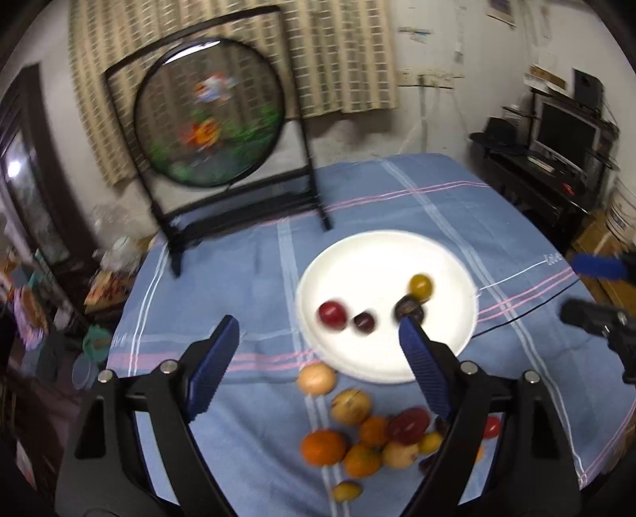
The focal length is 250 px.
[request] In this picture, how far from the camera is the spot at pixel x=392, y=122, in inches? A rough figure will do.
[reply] Maybe 41 inches.
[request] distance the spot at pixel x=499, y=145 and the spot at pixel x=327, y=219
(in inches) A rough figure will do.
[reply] Approximately 42 inches.
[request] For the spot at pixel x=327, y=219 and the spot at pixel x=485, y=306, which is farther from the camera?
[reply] the spot at pixel x=327, y=219
